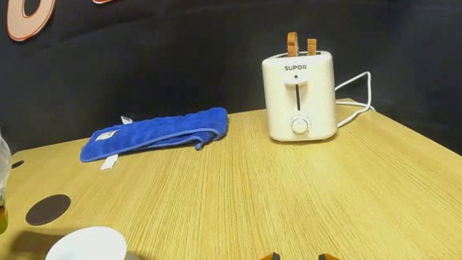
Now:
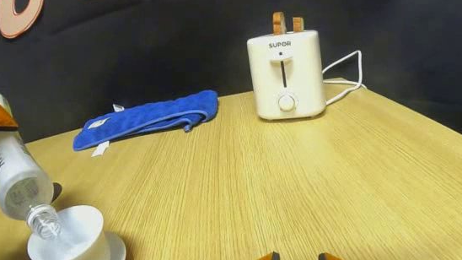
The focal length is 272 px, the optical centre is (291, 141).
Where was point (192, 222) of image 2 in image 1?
[211, 244]
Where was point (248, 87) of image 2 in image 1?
[259, 106]
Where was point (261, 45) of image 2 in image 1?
[277, 67]
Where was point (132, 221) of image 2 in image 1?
[149, 241]
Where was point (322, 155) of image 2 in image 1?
[336, 179]
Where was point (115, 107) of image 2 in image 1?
[123, 119]
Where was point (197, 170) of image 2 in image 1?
[212, 190]
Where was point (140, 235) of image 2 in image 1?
[158, 255]
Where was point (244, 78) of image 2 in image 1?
[254, 97]
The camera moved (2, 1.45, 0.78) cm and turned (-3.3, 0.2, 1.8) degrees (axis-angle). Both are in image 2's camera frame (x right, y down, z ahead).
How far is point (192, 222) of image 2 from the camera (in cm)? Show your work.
In image 1: (211, 244)
Lens distortion: too large to triangulate
Depth by eye ≈ 24.6 cm
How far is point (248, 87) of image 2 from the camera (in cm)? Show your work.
In image 1: (259, 106)
Lens distortion: too large to triangulate
Depth by eye ≈ 73.1 cm
